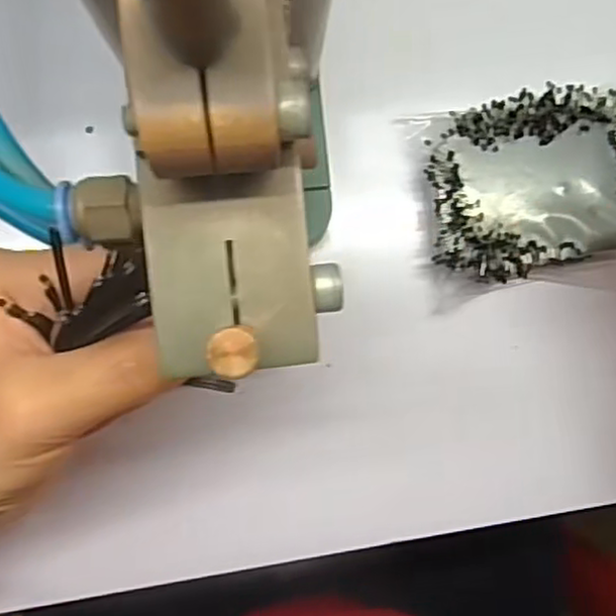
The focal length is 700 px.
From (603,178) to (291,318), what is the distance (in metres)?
0.20

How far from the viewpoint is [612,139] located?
0.913 ft

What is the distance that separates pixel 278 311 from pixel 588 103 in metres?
0.20

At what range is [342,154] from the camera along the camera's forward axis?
29.3 centimetres

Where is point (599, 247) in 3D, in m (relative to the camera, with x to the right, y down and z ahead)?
(0.123, -0.025, 0.282)

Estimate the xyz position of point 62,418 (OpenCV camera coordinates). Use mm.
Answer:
(-64, 29, 195)

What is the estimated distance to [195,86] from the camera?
0.11 meters

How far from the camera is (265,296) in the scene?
0.438ft

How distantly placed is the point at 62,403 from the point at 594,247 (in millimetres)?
210

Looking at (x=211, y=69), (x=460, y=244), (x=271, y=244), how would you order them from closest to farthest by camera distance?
(x=211, y=69) → (x=271, y=244) → (x=460, y=244)

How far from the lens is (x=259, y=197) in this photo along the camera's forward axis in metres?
0.13

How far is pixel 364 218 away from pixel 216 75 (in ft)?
0.61

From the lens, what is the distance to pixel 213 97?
113mm

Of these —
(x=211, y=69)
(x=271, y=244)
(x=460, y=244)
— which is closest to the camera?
(x=211, y=69)

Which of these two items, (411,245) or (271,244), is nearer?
(271,244)

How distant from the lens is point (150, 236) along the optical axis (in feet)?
0.43

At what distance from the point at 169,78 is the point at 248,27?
1.5 centimetres

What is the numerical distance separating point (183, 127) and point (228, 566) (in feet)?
0.77

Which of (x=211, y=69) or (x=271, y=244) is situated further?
(x=271, y=244)

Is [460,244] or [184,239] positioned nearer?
[184,239]

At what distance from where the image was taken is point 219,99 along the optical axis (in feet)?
0.37

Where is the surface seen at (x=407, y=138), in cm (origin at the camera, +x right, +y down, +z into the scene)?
(4.3, -7.2, 29.3)

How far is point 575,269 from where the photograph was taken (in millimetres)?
288
